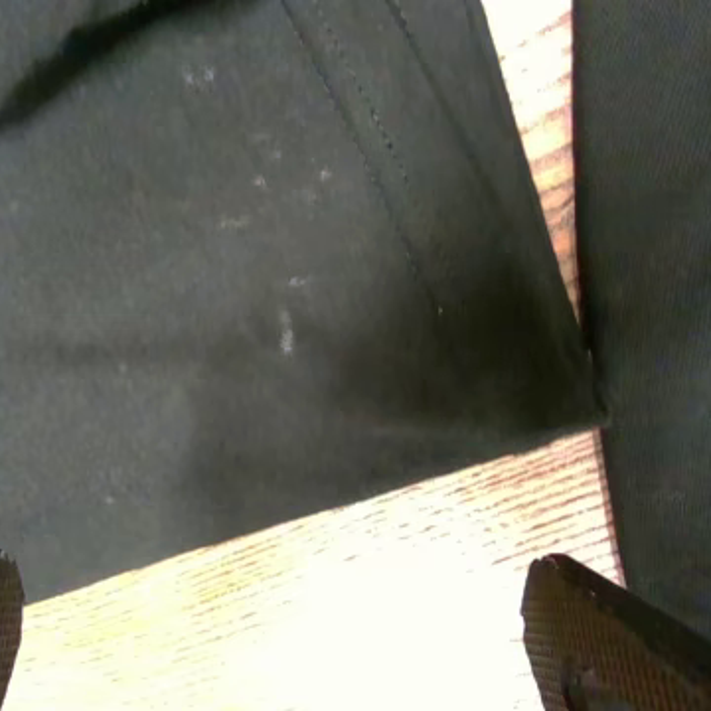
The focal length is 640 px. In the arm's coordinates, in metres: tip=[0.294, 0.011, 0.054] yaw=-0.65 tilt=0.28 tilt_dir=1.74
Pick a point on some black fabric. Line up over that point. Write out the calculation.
Black fabric: pixel (103, 287)
Spot straight below the gripper: (326, 434)
Gap right in the picture: about -0.057 m
Gap up in the picture: about 0.034 m
Picture right, in the arm's axes = (cos(yaw), sin(yaw)) = (cos(-0.65), sin(-0.65)) = (0.796, -0.605)
Picture up, in the arm's axes = (-sin(yaw), cos(yaw)) = (0.605, 0.796)
Move = gap right * picture right + gap up * picture up = -0.057 * (0.796, -0.605) + 0.034 * (0.605, 0.796) = (-0.025, 0.062) m
Goal = tip + move = (0.294, 0.011) + (-0.025, 0.062) = (0.269, 0.073) m
Length of the move = sqrt((-0.025)^2 + 0.062^2) = 0.067 m
Already lined up (within 0.02 m)? 0.067 >= 0.02, so no
